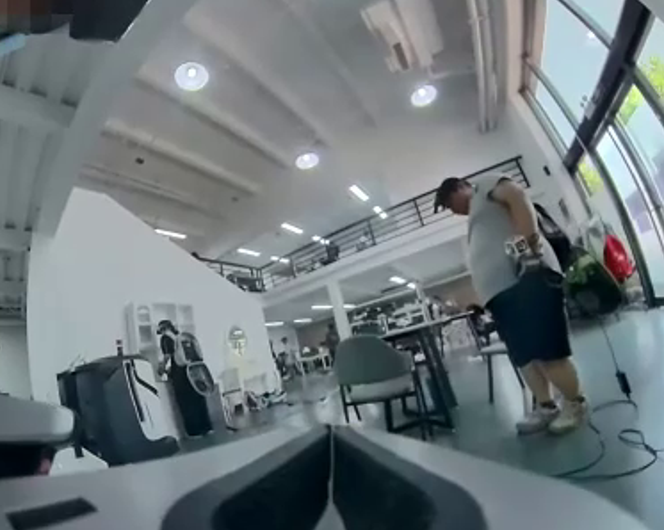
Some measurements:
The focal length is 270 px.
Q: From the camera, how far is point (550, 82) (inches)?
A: Roughly 131.1 inches.
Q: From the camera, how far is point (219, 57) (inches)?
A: Roughly 180.4 inches.
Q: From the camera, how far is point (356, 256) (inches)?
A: Roughly 276.1 inches.
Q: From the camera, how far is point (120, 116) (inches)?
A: Roughly 197.1 inches.
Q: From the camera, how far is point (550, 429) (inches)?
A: Roughly 41.1 inches.
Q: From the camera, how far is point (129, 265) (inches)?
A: Roughly 138.9 inches.
